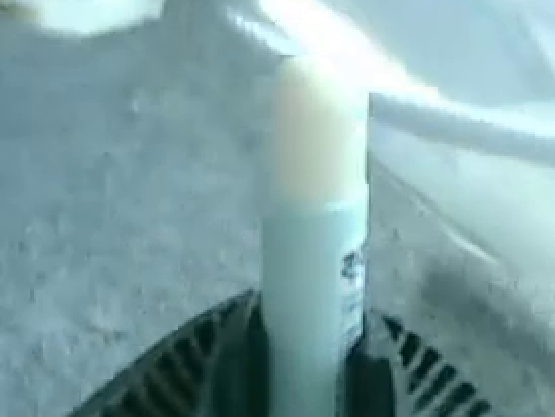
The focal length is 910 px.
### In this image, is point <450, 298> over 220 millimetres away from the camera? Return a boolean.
true

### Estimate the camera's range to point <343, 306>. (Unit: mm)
about 119 millimetres

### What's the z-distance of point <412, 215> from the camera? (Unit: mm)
about 393 millimetres

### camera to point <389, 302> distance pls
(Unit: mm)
about 363 millimetres

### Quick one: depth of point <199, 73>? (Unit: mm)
about 466 millimetres

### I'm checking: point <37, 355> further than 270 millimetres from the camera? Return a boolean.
true

